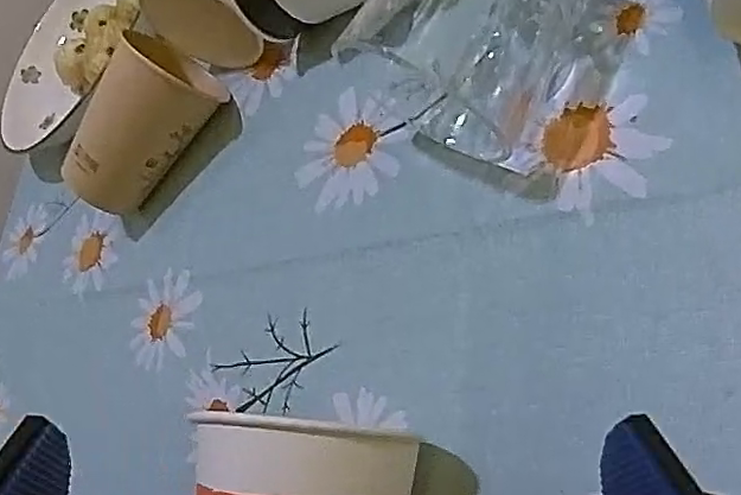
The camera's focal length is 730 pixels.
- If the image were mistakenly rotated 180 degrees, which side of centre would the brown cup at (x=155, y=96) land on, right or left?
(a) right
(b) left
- (a)
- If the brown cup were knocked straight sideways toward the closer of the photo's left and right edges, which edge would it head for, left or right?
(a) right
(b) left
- (b)
